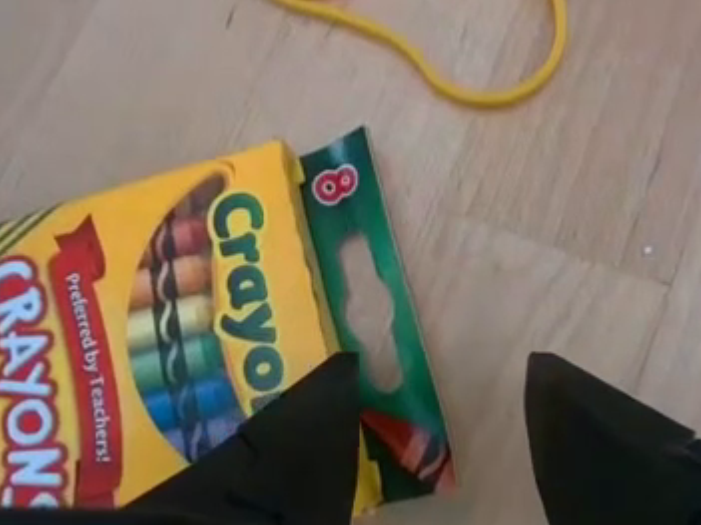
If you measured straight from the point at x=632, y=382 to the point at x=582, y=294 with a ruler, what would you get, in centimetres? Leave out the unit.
1.8

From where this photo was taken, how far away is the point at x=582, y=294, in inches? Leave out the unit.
4.7

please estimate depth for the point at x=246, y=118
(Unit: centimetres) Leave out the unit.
14.1

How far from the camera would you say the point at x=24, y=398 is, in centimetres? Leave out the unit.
12.1

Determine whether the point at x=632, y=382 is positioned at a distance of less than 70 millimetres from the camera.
No.

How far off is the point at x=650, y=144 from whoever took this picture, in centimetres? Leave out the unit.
12.4

